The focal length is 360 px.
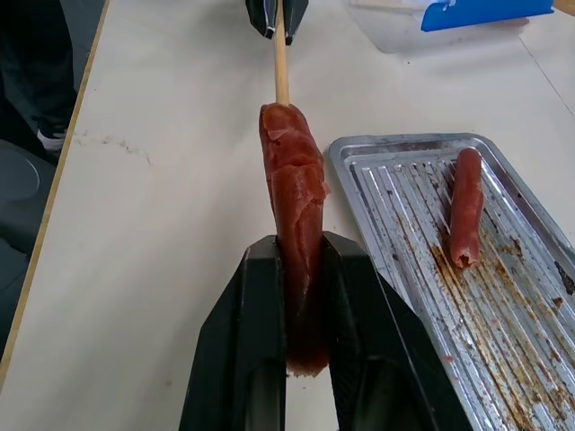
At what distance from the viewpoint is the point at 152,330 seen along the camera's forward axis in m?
0.170

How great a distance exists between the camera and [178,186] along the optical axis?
21.6 centimetres

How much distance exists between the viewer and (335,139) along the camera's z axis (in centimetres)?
25.5

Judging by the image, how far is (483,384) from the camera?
0.179m

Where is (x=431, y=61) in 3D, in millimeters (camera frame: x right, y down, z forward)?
(141, -144, 329)

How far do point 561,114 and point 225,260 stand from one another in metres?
0.326

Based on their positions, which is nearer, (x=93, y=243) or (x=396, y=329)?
(x=396, y=329)

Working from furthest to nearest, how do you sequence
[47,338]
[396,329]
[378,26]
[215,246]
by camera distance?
[378,26]
[215,246]
[47,338]
[396,329]

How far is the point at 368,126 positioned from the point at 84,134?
199 millimetres

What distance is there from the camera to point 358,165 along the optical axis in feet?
0.791

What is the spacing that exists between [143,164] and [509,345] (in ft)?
0.782

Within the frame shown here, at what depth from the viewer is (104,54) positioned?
0.892 feet

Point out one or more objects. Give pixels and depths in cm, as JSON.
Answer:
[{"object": "reddish-brown sausage", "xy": [295, 193], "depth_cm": 8.3}]

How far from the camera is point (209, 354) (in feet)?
0.199

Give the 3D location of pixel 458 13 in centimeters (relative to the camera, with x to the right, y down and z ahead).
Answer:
(15.0, -17.2, 29.6)

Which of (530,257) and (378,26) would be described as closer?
(530,257)

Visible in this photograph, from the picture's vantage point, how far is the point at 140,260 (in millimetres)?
188

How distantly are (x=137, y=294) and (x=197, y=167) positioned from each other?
0.087 m
